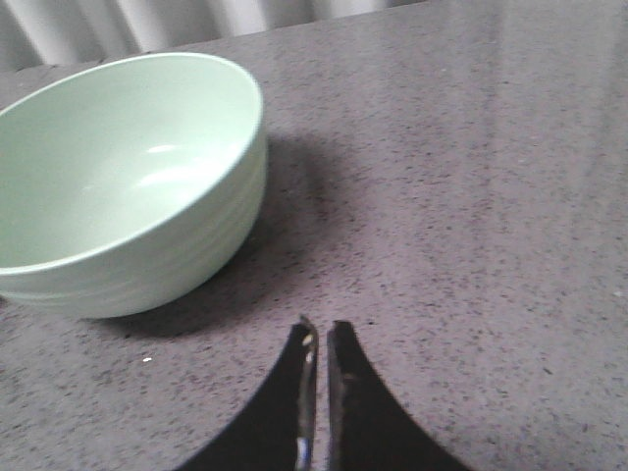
Input: Depth ordering question: the spot at pixel (239, 319) in front of the spot at pixel (335, 72) relative to the camera? Reply YES or NO.
Output: YES.
Input: Can you tell how far the spot at pixel (74, 106) is from the camera (millimetres)? Just the number.
Output: 341
Input: For this image, determine the depth of the spot at pixel (129, 85). (in millimetres) Just the number.
Output: 344
Input: Which is closer to the camera if you compare the spot at pixel (191, 117) and the spot at pixel (240, 290)?
Output: spot at pixel (240, 290)
Input: depth from camera for the spot at pixel (256, 143)
(in millimetres) Just the number.
Output: 250
Input: How far off is the spot at pixel (256, 143) from the spot at pixel (239, 319) (millimetres)? Just the number.
Output: 103
